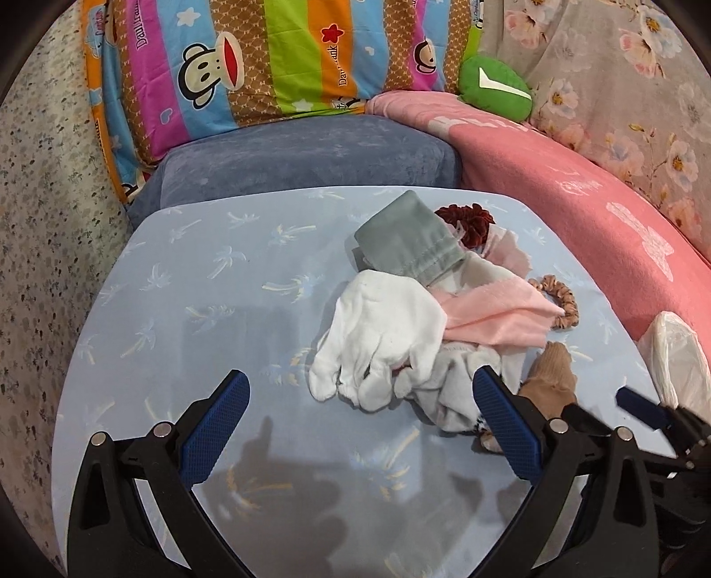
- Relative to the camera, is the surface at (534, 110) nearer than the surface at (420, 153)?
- nope
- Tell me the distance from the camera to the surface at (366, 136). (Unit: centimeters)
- 61.6 centimeters
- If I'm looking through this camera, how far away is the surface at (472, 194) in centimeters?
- 40.4 centimeters
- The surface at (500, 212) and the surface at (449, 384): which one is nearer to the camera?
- the surface at (449, 384)
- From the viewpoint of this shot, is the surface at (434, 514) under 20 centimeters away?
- yep
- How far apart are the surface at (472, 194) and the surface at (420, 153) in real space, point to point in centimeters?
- 25.6 centimeters
